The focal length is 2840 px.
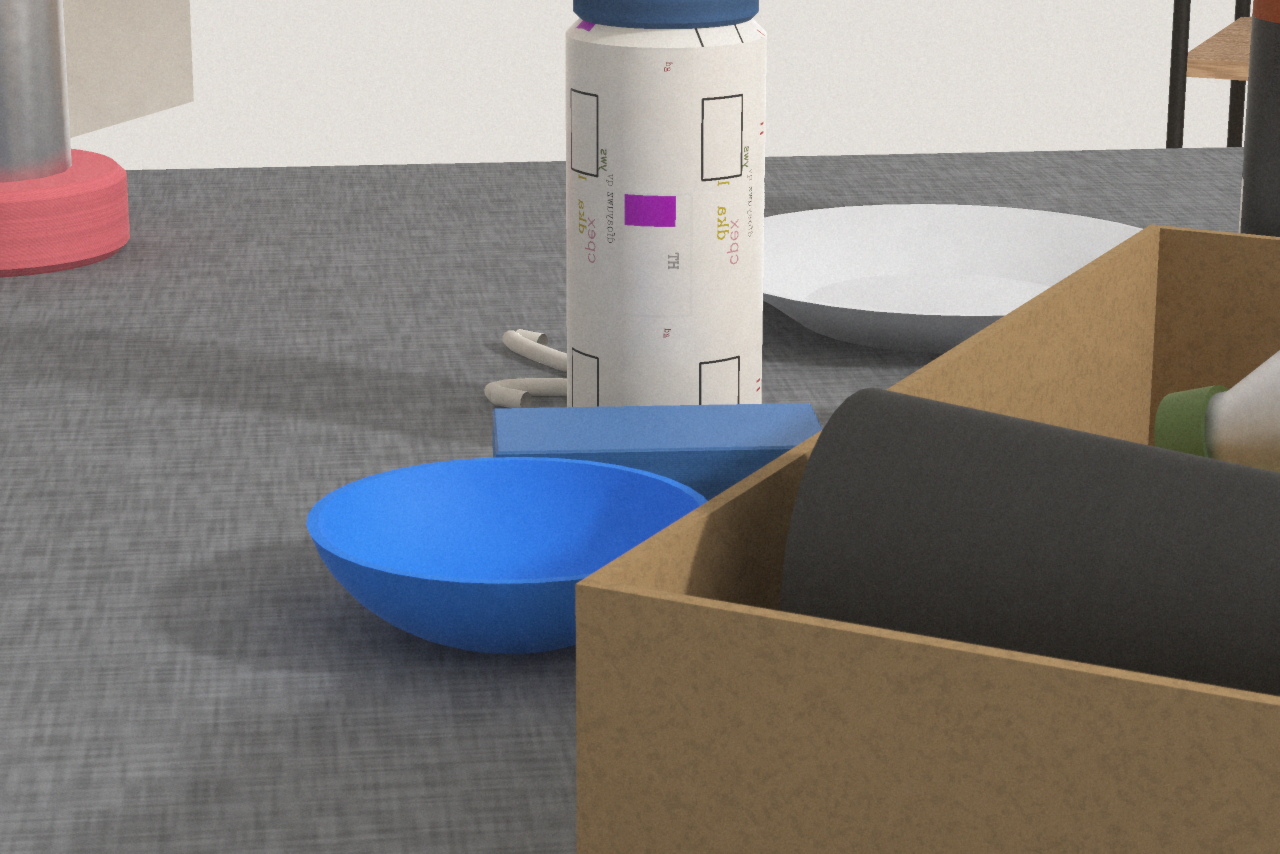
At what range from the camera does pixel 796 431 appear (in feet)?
2.728

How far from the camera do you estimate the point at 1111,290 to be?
842 mm

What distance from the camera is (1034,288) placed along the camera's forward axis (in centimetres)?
111.1

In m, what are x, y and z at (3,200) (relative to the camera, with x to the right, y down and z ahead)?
(-0.254, -0.090, 1.132)

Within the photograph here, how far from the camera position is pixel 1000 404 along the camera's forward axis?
764mm

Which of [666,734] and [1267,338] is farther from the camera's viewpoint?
[1267,338]

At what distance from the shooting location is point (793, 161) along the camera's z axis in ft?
4.540

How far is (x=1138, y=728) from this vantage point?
20.16 inches

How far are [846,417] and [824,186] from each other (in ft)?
2.409

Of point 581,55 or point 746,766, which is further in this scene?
point 581,55

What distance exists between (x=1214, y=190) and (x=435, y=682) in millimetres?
703

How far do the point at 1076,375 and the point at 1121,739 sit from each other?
1.045 ft

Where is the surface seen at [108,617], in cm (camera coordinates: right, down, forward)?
(-14.2, 5.1, 76.1)

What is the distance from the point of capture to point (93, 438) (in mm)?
923

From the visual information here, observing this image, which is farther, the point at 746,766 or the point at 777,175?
the point at 777,175

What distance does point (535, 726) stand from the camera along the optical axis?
688 mm

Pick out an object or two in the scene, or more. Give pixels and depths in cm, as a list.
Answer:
- jar [665,202]: 86.9 cm
- plate [921,268]: 113.8 cm

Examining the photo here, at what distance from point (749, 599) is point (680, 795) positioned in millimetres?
77
